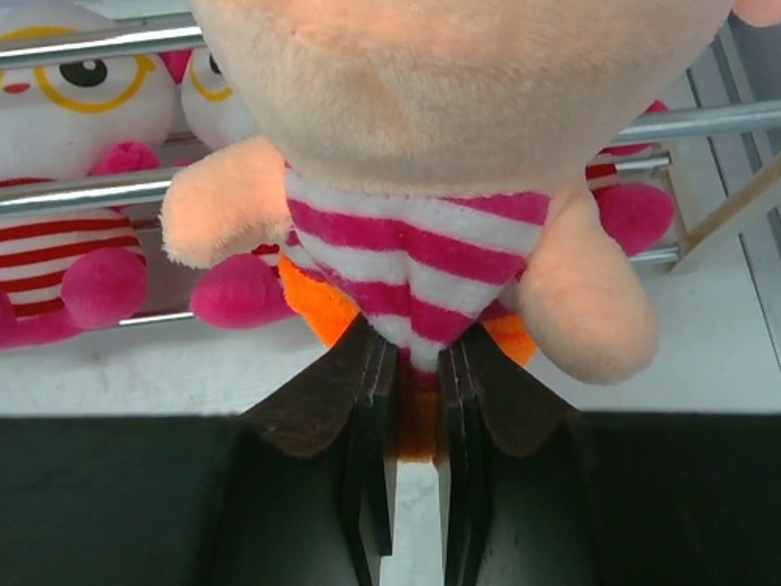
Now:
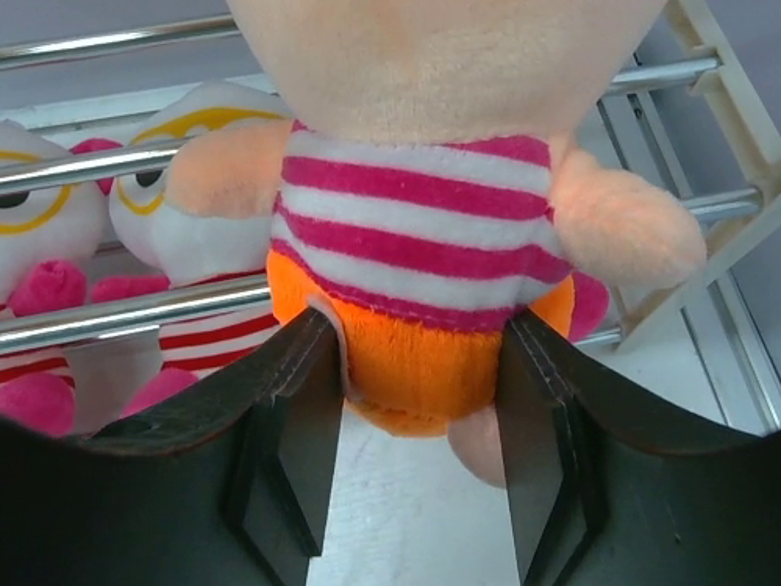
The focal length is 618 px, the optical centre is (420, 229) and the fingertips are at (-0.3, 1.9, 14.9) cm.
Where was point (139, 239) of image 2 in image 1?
[211, 128]
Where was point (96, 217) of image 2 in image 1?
[168, 105]
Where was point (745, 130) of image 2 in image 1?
out of view
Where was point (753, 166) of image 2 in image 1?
out of view
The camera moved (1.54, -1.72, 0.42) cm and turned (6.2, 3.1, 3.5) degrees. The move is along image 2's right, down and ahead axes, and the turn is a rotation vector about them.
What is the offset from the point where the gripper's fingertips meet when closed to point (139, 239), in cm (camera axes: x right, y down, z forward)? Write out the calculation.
Same point in image 1: (211, 128)
Lens distortion: small
With the camera's turn undone = (211, 128) rotated by (-6.2, -3.1, -3.5) degrees = (172, 208)
Shift in x = 172 - 139 = 33 px
Pixels from centre = 172 - 420 = -248 px
Depth = (focal length * move right - pixels from centre * move ahead) / shift = (618 * 1.54 - (-248) * 0.42) / 33 = (951.72 - (-104.16)) / 33 = 1055.88 / 33 = 32.0 cm
Right of the camera = (x - centre x) * depth / focal length = (139 - 420) * 32.0 / 618 = -14.6 cm
Down from the camera = (y - centre y) * depth / focal length = (239 - 229) * 32.0 / 618 = 0.5 cm
From the fingertips = (right, down, depth) - fingertips = (-14.6, 0.5, 32.0) - (-0.3, 1.9, 14.9) = (-14.3, -1.4, 17.1) cm
Between the fingers? no
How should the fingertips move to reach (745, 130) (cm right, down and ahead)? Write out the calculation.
Same point in image 1: out of view, so can't triangulate
Estimated depth ≈ 21.7 cm
Right of the camera ≈ 11.6 cm
Down from the camera ≈ -3.5 cm
From the fingertips = (right, down, depth) - fingertips = (11.6, -3.5, 21.7) - (-0.3, 1.9, 14.9) = (11.9, -5.4, 6.8) cm
Between the fingers? no
